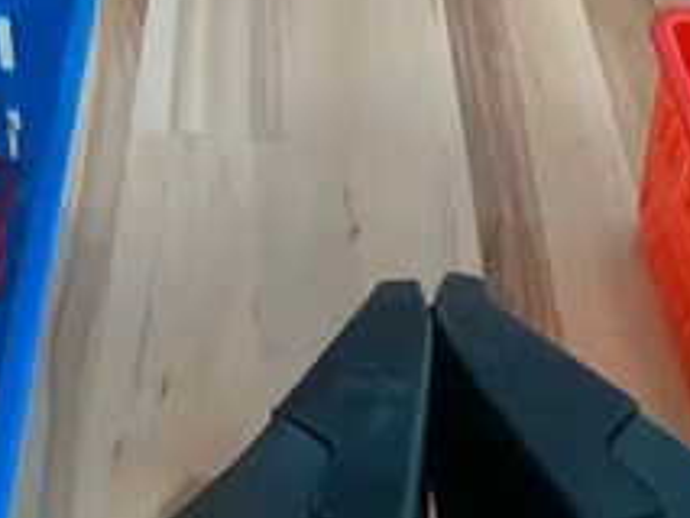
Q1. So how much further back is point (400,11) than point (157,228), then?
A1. roughly 5.7 cm

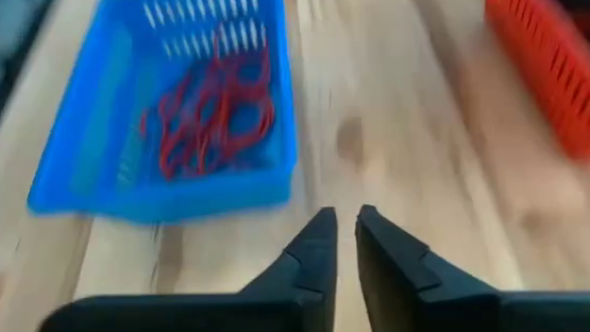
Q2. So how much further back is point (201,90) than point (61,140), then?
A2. roughly 7.0 cm

